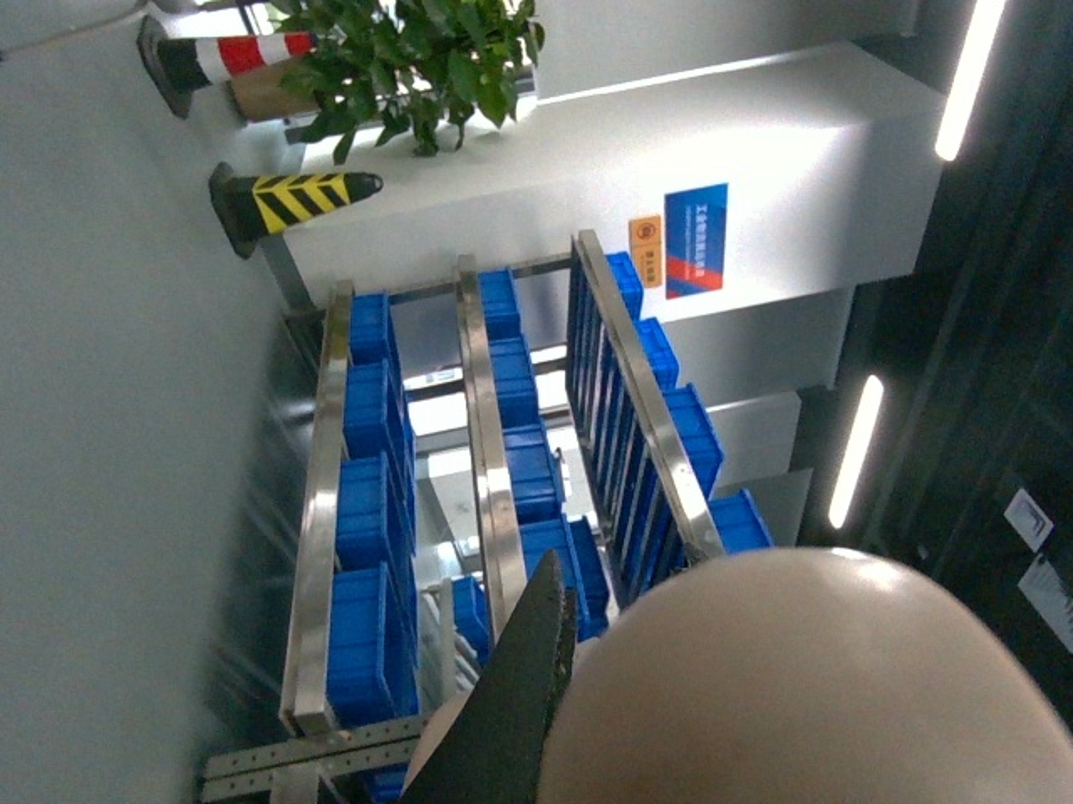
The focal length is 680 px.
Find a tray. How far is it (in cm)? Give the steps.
Pixel: (788, 687)
Opposite edges: (574, 675), (1028, 675)
Apparent size = 1028 - 574 = 454 px
Actual size: about 4.8 cm
Depth = focal length * actual size / apparent size = 680 * 4.8 / 454 = 7.2 cm
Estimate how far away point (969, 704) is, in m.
0.06
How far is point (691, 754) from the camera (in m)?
0.07
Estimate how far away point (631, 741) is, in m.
0.07
